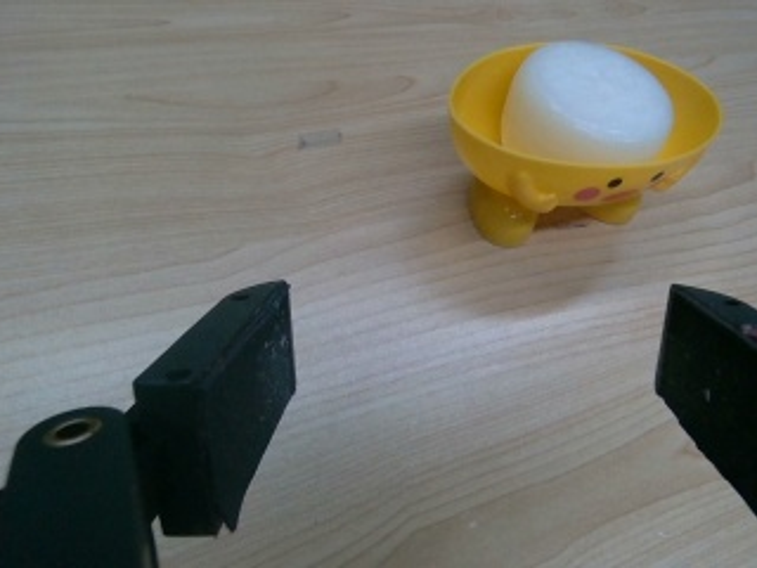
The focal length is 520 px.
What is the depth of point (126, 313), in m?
0.180
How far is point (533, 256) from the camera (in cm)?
23.1
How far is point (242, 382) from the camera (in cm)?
7.6
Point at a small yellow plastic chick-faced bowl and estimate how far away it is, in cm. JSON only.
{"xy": [528, 183], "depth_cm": 19.0}
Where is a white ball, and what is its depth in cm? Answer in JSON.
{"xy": [587, 112], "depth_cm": 19.0}
